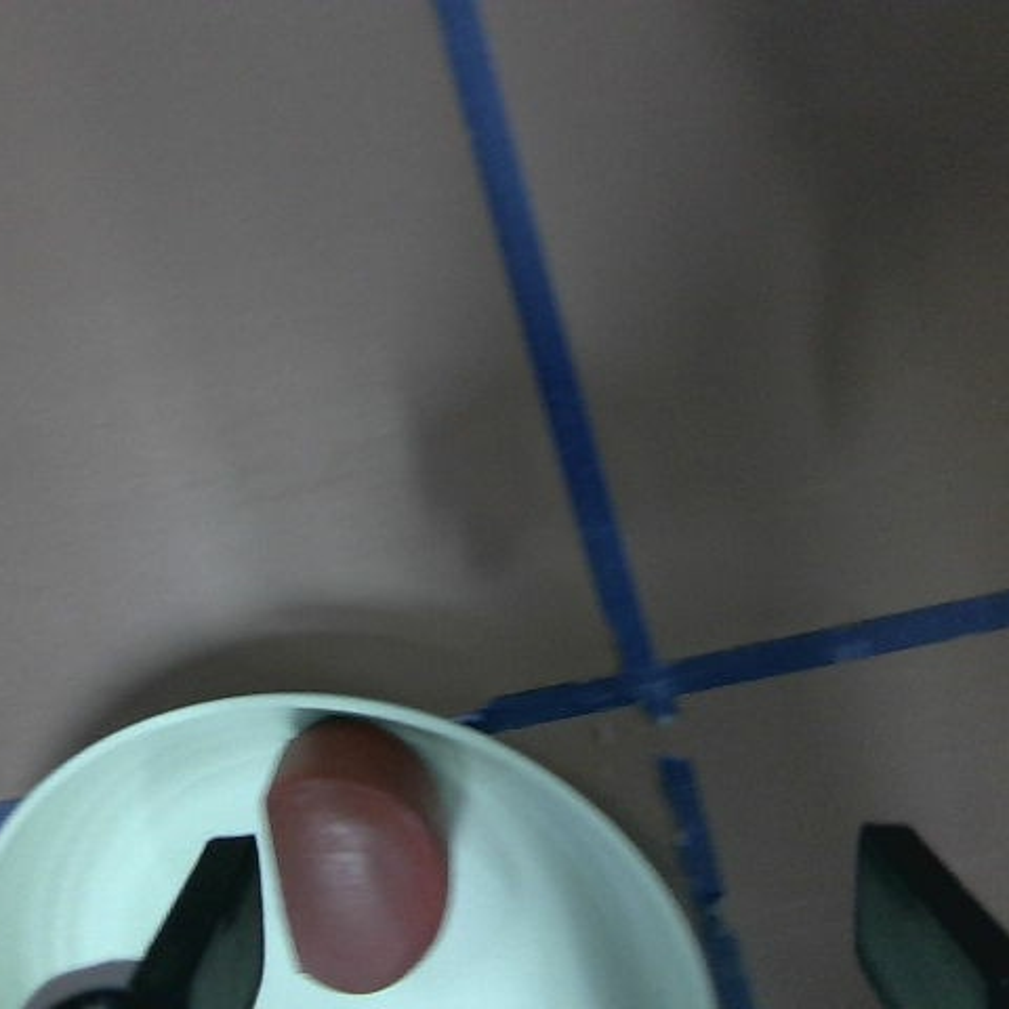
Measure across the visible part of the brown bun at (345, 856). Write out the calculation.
Physical size ≈ 3.9 cm
Edge pixels: (278, 870), (447, 836)
Size in pixels = sqrt((447 - 278)^2 + (870 - 836)^2) = 172 px
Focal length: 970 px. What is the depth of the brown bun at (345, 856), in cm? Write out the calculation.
Distance = focal length * physical size / size in pixels = 970 * 3.9 / 172 = 22.0 cm
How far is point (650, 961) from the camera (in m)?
0.24
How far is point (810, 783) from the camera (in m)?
0.24
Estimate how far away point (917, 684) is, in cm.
23.2
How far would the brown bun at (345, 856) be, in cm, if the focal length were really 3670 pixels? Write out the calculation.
Distance = focal length * physical size / size in pixels = 3670 * 3.9 / 172 = 83.2 cm
